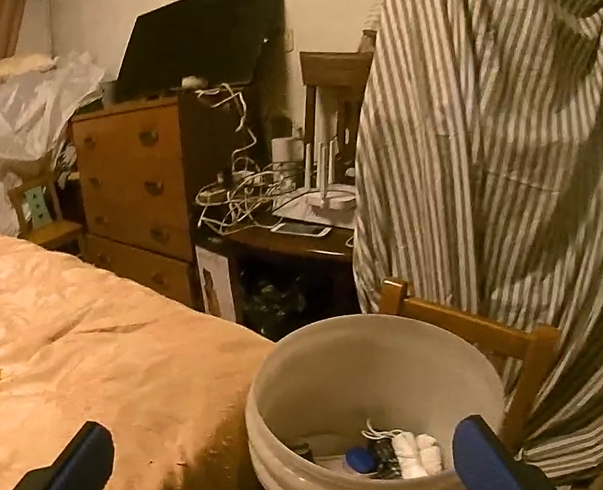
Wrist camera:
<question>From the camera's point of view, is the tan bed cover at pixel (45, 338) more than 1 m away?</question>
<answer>no</answer>
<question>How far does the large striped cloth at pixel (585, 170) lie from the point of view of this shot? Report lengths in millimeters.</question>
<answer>approximately 689 mm</answer>
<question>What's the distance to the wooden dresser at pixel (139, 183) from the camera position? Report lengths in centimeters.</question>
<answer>approximately 149.3 cm</answer>
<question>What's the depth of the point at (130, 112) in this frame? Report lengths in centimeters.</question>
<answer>approximately 140.9 cm</answer>
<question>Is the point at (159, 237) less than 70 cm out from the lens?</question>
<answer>no</answer>
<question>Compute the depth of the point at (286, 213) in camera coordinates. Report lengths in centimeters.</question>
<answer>approximately 125.0 cm</answer>
